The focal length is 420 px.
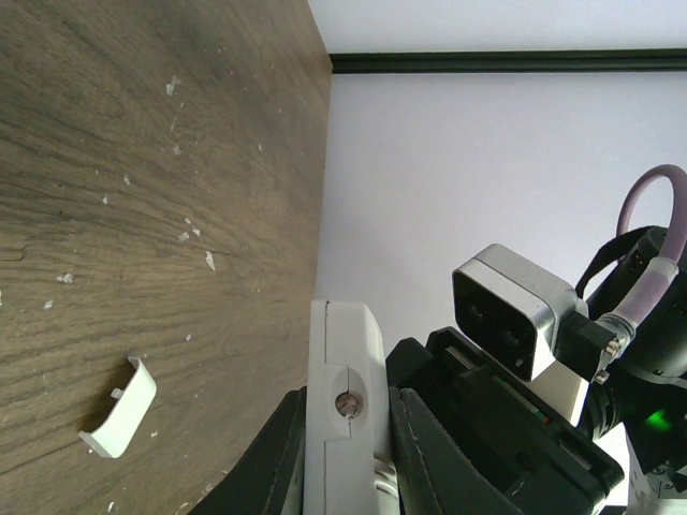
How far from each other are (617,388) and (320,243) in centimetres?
64.7

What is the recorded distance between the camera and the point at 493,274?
0.16 metres

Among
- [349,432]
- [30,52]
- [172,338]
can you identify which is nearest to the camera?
[349,432]

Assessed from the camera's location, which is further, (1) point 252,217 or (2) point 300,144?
(2) point 300,144

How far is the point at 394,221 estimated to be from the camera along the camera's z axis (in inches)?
32.18

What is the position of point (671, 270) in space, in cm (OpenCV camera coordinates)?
(13.2, 0.4, 17.0)

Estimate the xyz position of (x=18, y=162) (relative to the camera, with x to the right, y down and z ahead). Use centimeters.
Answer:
(-15.3, -4.6, 19.3)

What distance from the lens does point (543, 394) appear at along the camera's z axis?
187 millimetres

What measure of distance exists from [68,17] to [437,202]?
674 mm

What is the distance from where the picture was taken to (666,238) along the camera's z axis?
7.02 inches

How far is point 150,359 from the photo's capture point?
30.2 cm

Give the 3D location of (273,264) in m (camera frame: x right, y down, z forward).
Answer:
(-0.097, 0.004, 0.549)

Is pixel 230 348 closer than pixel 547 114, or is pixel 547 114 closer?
pixel 230 348

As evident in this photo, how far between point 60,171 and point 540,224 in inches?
29.92

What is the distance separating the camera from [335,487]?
0.230ft

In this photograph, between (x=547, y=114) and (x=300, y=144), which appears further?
(x=547, y=114)

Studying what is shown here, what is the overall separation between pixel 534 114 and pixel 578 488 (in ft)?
2.60

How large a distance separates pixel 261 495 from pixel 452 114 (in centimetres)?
85.9

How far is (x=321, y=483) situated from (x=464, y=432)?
141mm

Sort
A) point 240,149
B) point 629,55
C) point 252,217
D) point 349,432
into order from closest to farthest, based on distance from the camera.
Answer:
point 349,432 < point 240,149 < point 252,217 < point 629,55

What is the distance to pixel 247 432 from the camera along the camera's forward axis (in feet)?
1.61

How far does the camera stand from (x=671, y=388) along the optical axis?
0.23 metres

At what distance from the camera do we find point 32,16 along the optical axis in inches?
7.75
